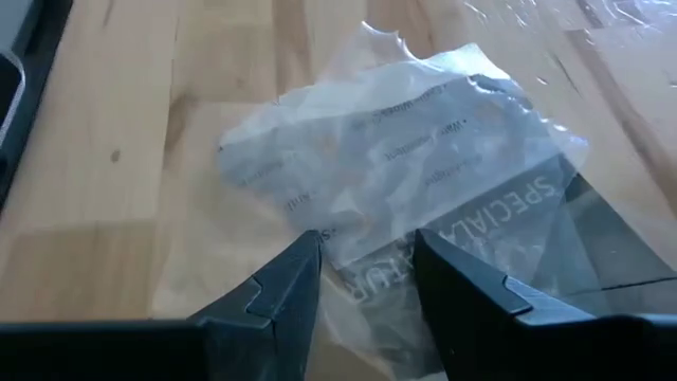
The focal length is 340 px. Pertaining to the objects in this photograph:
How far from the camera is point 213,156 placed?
0.115 m

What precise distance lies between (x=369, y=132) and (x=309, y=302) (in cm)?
6.3

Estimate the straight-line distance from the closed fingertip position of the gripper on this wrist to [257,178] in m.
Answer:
0.044

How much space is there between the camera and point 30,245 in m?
0.101

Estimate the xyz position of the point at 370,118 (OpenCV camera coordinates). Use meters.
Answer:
(0.012, -0.026, 0.123)

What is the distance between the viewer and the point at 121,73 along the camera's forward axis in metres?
0.130

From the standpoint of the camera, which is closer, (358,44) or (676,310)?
(676,310)

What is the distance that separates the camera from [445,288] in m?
0.081

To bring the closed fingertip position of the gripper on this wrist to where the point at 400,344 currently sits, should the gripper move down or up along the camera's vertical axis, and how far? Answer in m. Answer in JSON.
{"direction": "down", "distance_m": 0.023}

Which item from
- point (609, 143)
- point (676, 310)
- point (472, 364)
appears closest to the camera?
point (472, 364)

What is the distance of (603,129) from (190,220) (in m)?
0.146

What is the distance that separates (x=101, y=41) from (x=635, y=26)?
224 millimetres

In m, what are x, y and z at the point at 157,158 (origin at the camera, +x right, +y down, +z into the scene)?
(-0.061, -0.011, 0.115)

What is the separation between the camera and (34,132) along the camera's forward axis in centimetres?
11.8

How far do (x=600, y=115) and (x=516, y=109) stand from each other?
0.032 metres

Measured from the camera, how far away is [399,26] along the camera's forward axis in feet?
0.471

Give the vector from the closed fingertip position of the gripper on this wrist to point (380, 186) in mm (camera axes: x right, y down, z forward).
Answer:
(3, -20, 2)

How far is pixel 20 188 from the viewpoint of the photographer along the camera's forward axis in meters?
0.109

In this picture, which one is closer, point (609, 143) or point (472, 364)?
point (472, 364)

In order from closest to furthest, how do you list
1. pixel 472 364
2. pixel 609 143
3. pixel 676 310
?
pixel 472 364, pixel 676 310, pixel 609 143

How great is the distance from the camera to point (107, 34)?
0.139 m

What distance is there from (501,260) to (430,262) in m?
0.027

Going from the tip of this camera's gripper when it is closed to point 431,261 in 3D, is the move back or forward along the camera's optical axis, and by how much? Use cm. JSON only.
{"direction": "back", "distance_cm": 1.9}

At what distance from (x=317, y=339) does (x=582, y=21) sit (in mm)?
168

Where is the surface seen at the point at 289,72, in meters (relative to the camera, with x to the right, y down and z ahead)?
(-0.019, -0.046, 0.132)

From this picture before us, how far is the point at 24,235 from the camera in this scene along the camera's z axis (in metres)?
0.102
